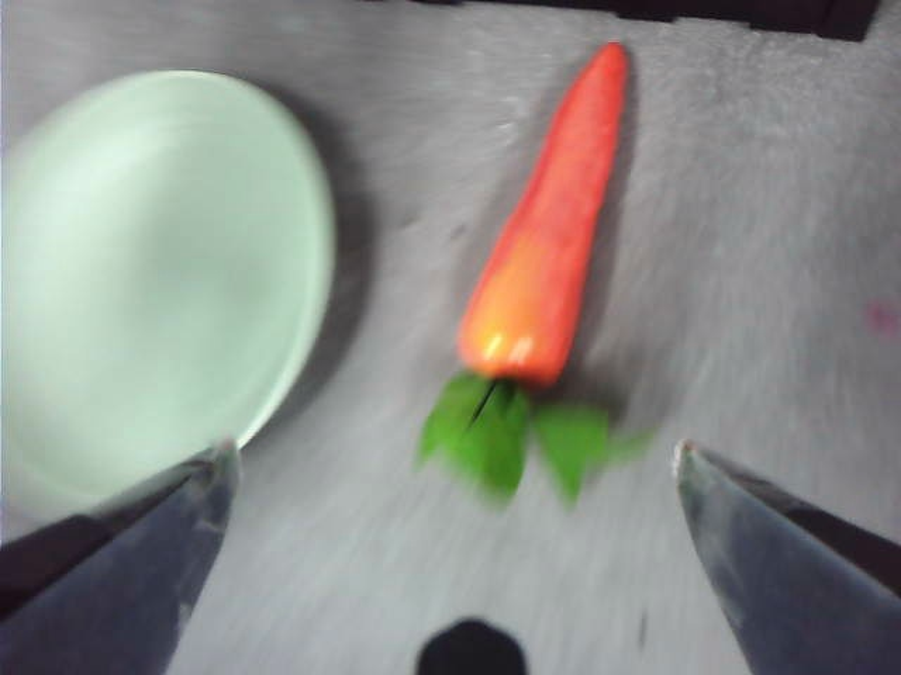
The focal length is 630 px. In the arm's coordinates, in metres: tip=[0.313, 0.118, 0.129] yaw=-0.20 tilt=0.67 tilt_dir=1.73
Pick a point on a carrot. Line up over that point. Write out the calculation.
Carrot: at (521, 319)
Where the gripper would land: (540, 476)
Gap right in the image: about 0.000 m
Gap up in the image: about 0.052 m
Image right, in the arm's axes = (cos(yaw), sin(yaw)) = (cos(-0.20), sin(-0.20)) = (0.980, -0.199)
Image up, in the arm's axes = (-sin(yaw), cos(yaw)) = (0.199, 0.980)
Move = gap right * image right + gap up * image up = 0.000 * (0.980, -0.199) + 0.052 * (0.199, 0.980) = (0.010, 0.051) m
New position = tip + move = (0.313, 0.118) + (0.010, 0.051) = (0.323, 0.169) m
Length of the move = sqrt(0.010^2 + 0.051^2) = 0.052 m
Lined up before moving (within 0.02 m)? 0.052 >= 0.02, so no
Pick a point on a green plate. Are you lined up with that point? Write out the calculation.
Green plate: at (171, 225)
Where the gripper would land: (540, 476)
Gap right in the image: about -0.176 m
Gap up in the image: about 0.118 m
Image right, in the arm's axes = (cos(yaw), sin(yaw)) = (cos(-0.20), sin(-0.20)) = (0.980, -0.199)
Image up, in the arm's axes = (-sin(yaw), cos(yaw)) = (0.199, 0.980)
Move = gap right * image right + gap up * image up = -0.176 * (0.980, -0.199) + 0.118 * (0.199, 0.980) = (-0.149, 0.151) m
New position = tip + move = (0.313, 0.118) + (-0.149, 0.151) = (0.164, 0.269) m
Length of the move = sqrt((-0.149)^2 + 0.151^2) = 0.212 m
Lined up (within 0.02 m)? 0.212 >= 0.02, so no
